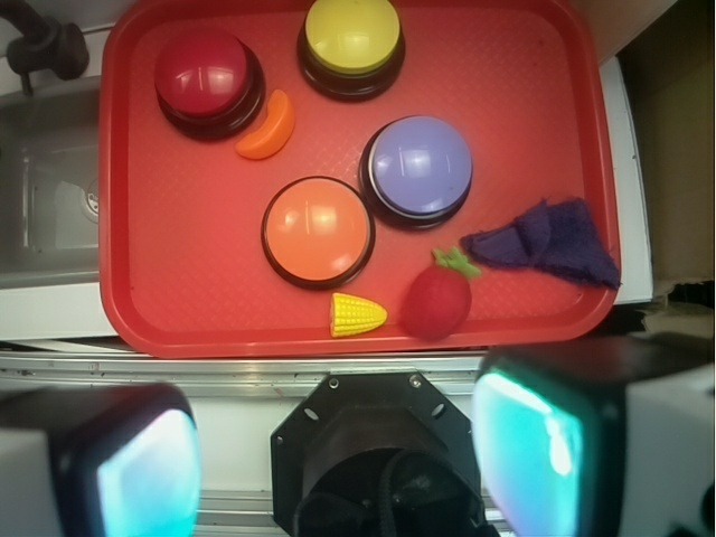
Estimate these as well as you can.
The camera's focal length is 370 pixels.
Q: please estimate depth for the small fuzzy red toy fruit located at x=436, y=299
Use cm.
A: About 25.7cm.
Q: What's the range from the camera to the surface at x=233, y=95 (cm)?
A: About 26.7cm.
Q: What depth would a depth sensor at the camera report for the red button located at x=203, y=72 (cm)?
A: About 26.0cm.
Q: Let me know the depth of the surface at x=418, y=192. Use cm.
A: About 26.5cm.
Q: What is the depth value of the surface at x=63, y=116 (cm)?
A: About 29.4cm.
